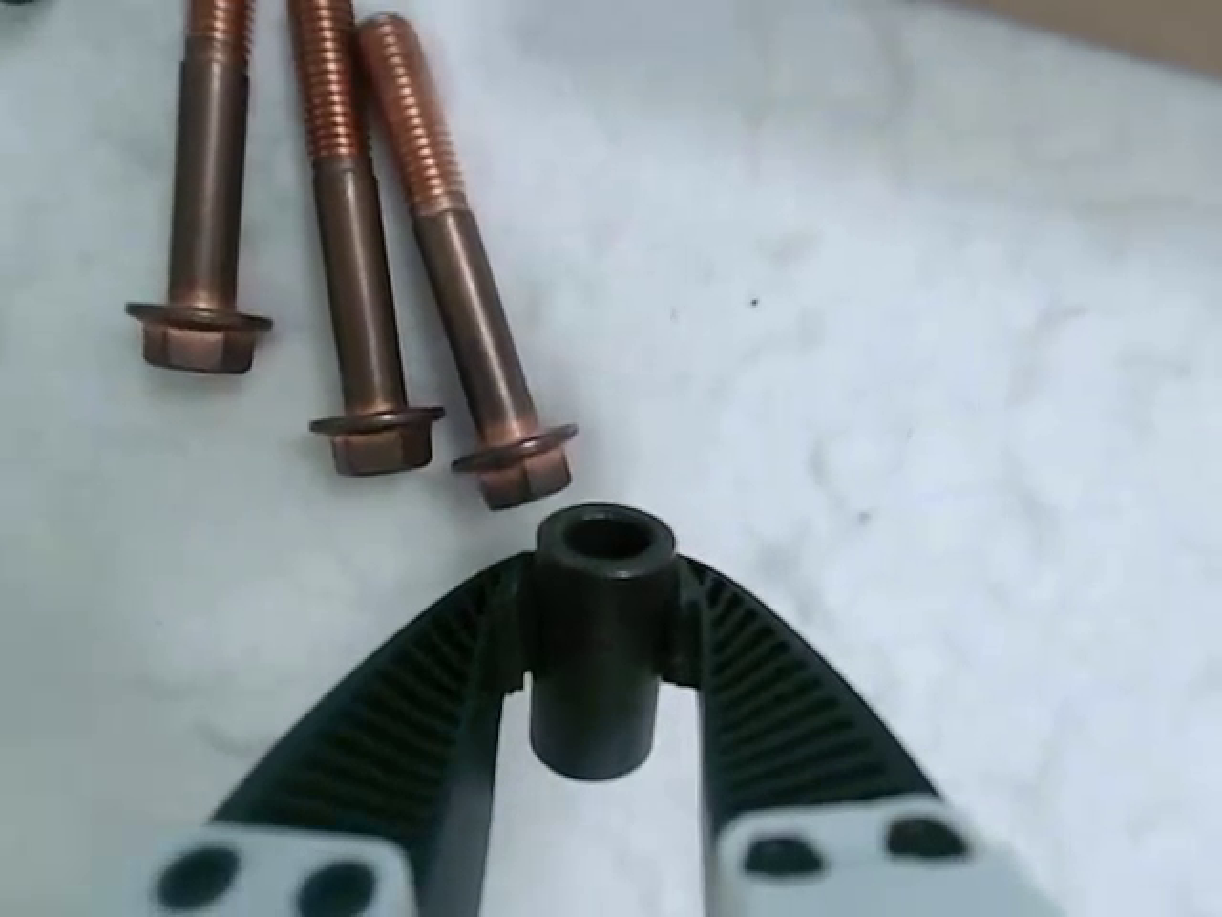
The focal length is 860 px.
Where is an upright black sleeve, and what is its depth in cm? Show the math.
Position in the image: (596, 669)
Opposite edges: (608, 505), (608, 780)
Size in pixels = 780 - 505 = 275 px
Physical size ≈ 4.0 cm
Distance from the camera = focal length * physical size / size in pixels = 860 * 4.0 / 275 = 12.5 cm
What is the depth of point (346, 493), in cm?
15.0
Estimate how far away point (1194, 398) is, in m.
0.146
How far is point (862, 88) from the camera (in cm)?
13.9
